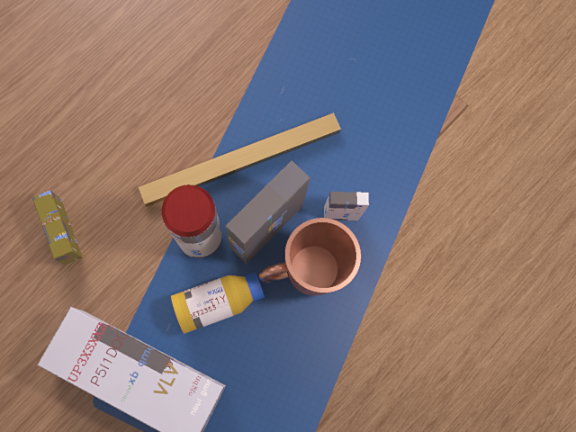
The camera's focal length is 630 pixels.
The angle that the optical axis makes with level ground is 76°.
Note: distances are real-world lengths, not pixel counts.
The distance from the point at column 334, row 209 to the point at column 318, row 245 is 5.6 cm.
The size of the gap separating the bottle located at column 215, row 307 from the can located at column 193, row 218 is 3.1 cm.
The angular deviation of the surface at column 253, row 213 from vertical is 90°.
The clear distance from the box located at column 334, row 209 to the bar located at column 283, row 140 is 8.0 cm.
